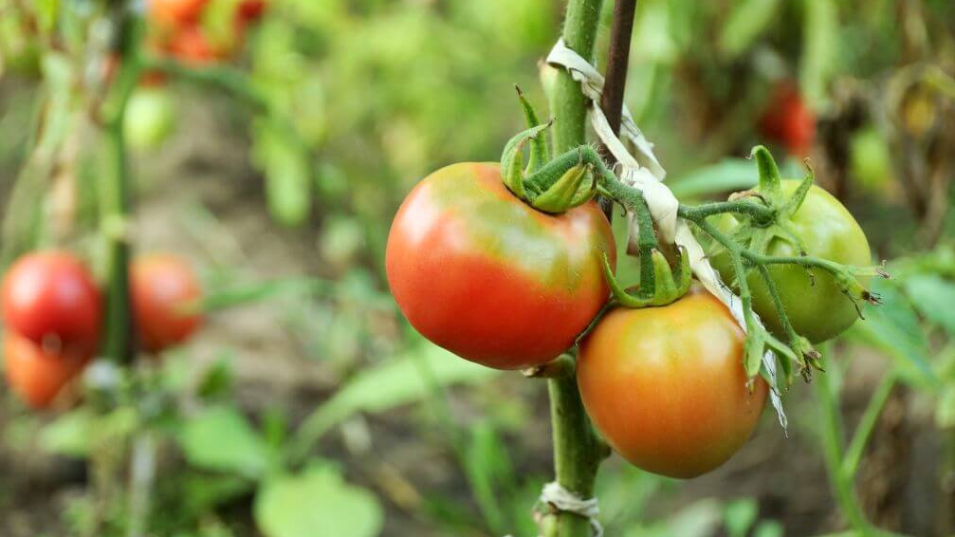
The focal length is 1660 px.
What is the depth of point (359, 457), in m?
1.214
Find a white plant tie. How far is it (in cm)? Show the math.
Position in the image: (653, 194)
Opposite edges: (558, 41), (786, 427)
Apparent size = √((786 − 558)² + (427 − 41)²) = 448 px
Physical size ≈ 14.6 cm
Distance from the camera = focal length × physical size ÷ apparent size = 1660 × 14.6 ÷ 448 = 54.1 cm
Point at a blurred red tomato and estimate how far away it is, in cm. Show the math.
Position in the image: (51, 299)
Opposite edges: (6, 274), (100, 326)
Apparent size = √((100 − 6)² + (326 − 274)²) = 107 px
Physical size ≈ 6.4 cm
Distance from the camera = focal length × physical size ÷ apparent size = 1660 × 6.4 ÷ 107 = 99.3 cm
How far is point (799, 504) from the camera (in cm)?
114.4
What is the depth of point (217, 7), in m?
1.209
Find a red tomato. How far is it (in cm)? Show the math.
Position in the image: (495, 268)
Opposite edges: (391, 228), (600, 307)
Apparent size = √((600 − 391)² + (307 − 228)²) = 223 px
Physical size ≈ 7.1 cm
Distance from the camera = focal length × physical size ÷ apparent size = 1660 × 7.1 ÷ 223 = 52.9 cm
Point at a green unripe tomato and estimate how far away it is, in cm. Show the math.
Position in the image: (794, 280)
Opposite edges: (783, 338), (823, 189)
Apparent size = √((823 − 783)² + (338 − 189)²) = 154 px
Physical size ≈ 4.9 cm
Distance from the camera = focal length × physical size ÷ apparent size = 1660 × 4.9 ÷ 154 = 52.8 cm
